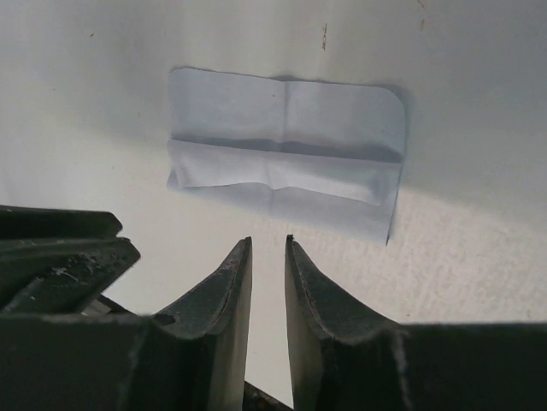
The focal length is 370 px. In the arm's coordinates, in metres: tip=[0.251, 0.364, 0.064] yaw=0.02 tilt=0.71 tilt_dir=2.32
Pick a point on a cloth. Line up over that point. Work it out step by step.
Cloth: at (287, 147)
Going straight down, the gripper lands at: (318, 205)
Error right in the image: about -0.018 m
Error up in the image: about 0.028 m
Image right, in the arm's axes = (cos(yaw), sin(yaw)) = (cos(0.02), sin(0.02)) = (1.000, 0.020)
Image up, in the arm's axes = (-sin(yaw), cos(yaw)) = (-0.020, 1.000)
Move = error right * image right + error up * image up = -0.018 * (1.000, 0.020) + 0.028 * (-0.020, 1.000) = (-0.019, 0.028) m
New position = tip + move = (0.251, 0.364) + (-0.019, 0.028) = (0.232, 0.392) m
Length of the move = sqrt((-0.019)^2 + 0.028^2) = 0.034 m
Lined up to begin with (within 0.02 m)? 0.034 >= 0.02, so no
